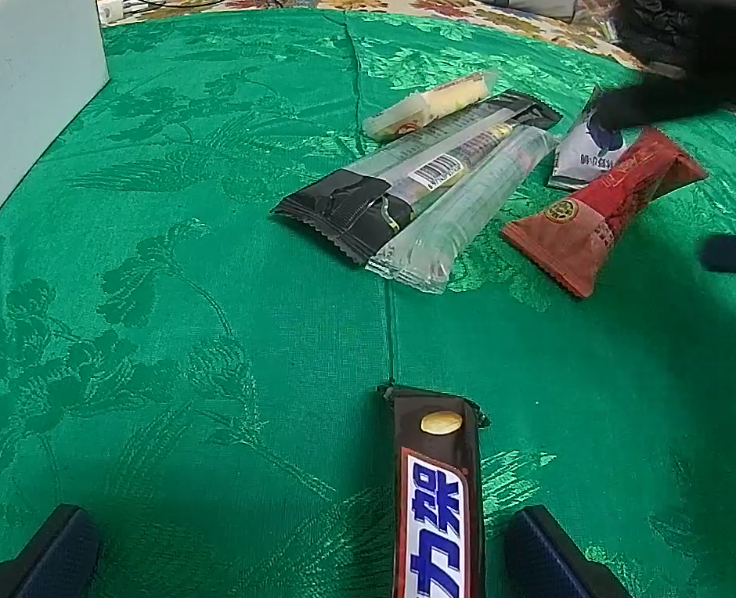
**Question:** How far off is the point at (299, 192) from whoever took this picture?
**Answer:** 7.2 in

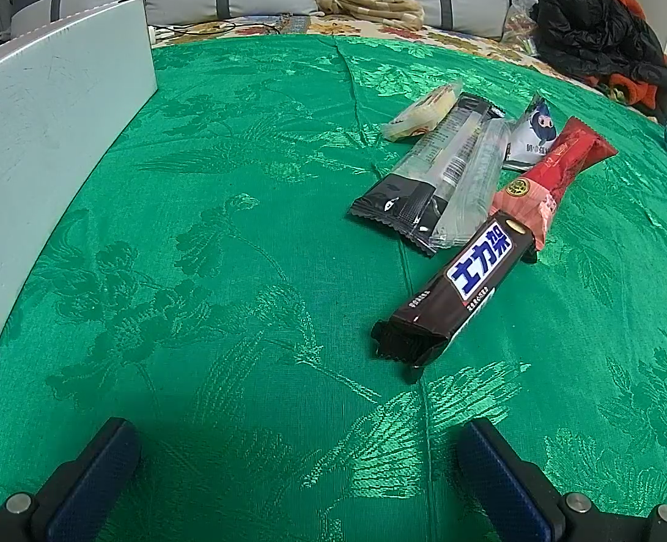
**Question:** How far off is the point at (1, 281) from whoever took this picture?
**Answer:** 4.7 in

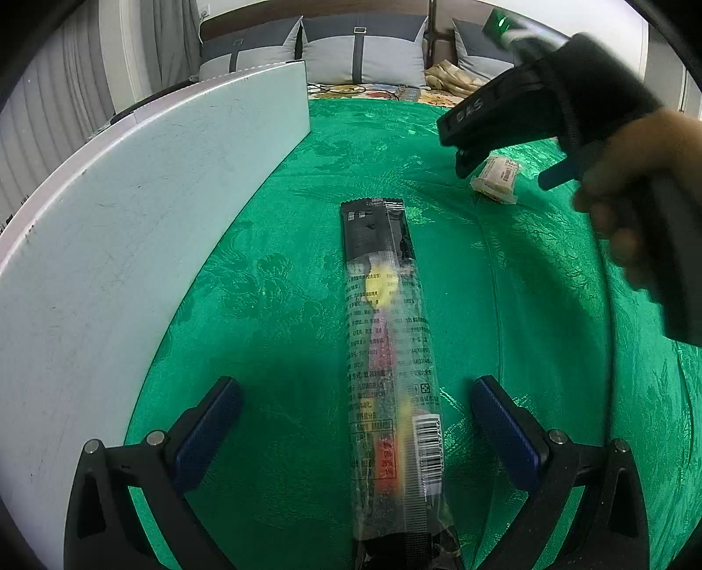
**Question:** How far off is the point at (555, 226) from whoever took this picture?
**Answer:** 7.1 in

